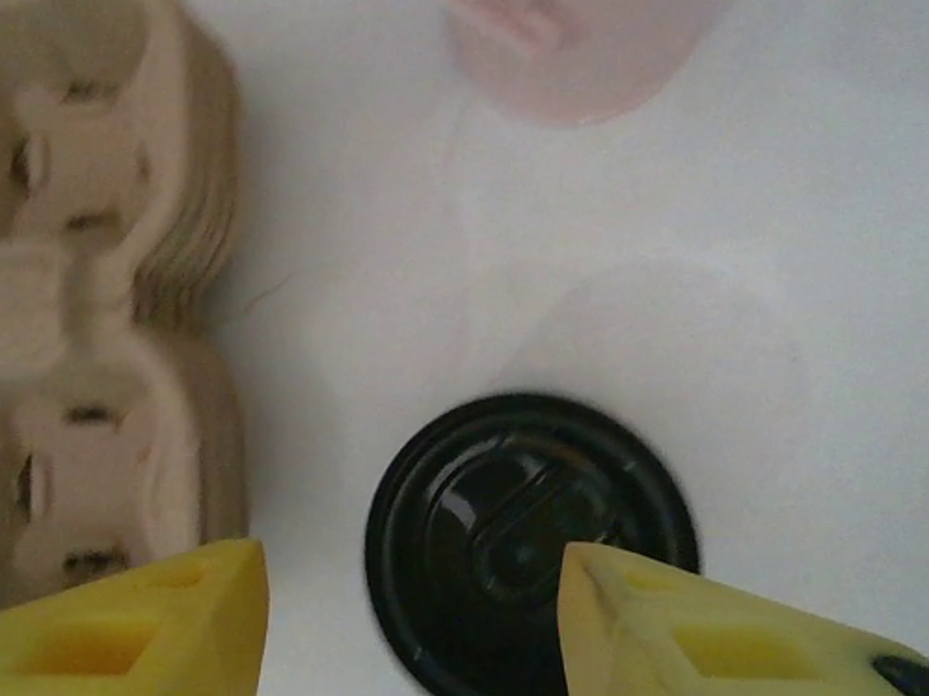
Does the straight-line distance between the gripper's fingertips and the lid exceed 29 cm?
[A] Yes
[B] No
B
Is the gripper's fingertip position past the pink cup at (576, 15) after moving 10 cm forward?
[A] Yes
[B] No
B
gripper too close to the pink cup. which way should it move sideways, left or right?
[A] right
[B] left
B
